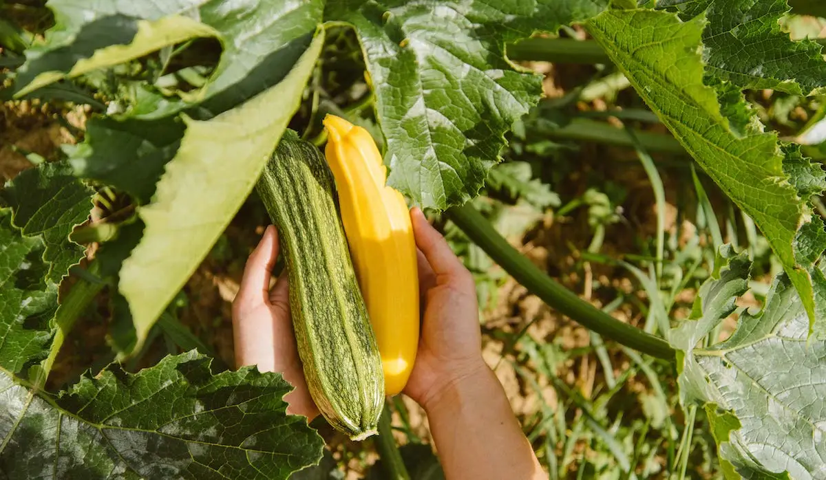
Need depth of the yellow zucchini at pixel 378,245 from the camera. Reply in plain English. In camera coordinates, the yellow zucchini at pixel 378,245 has a depth of 73.0 centimetres.
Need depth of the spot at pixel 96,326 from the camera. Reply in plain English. In camera coordinates, the spot at pixel 96,326 has a depth of 85.0 centimetres.
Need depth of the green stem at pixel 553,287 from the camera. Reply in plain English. In camera coordinates, the green stem at pixel 553,287 has a depth of 77.8 centimetres.
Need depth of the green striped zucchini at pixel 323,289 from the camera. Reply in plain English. In camera coordinates, the green striped zucchini at pixel 323,289 has a depth of 72.0 centimetres.
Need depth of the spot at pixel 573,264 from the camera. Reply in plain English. In camera coordinates, the spot at pixel 573,264 has a depth of 101.1 centimetres.
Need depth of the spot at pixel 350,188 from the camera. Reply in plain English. In camera coordinates, the spot at pixel 350,188 has a depth of 72.4 centimetres.
